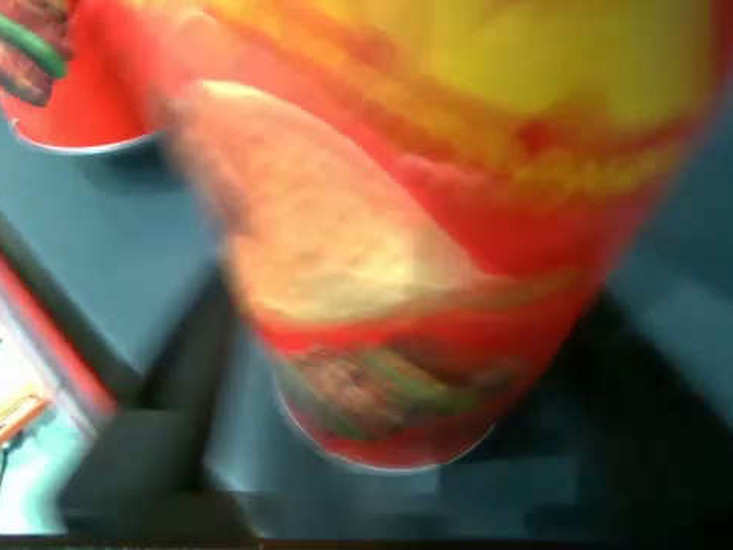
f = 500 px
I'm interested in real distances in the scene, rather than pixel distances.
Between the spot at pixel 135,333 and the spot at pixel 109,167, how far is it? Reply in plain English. I'd say 8.2 centimeters.
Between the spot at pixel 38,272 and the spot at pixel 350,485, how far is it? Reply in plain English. I'd say 14.8 centimeters.
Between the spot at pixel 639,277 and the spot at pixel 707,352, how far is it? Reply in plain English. I'd say 3.2 centimeters.
